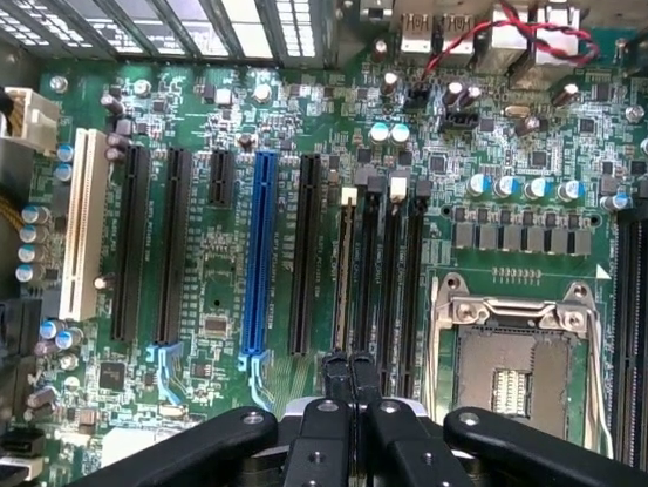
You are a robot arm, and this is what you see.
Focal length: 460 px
1. Check whether the distance from the camera to the point at [455, 201] is below 0.17 metres. Yes or no?
No.
2. I want to know how far the point at [97, 423] is from the camera. [metres]
About 0.212 metres.
3. What's the depth to the point at [107, 76]? [metres]
Estimated at 0.218 metres.
4. How far does the point at [348, 248] lie from the point of view of this shot? [metres]
I'd say 0.206 metres.
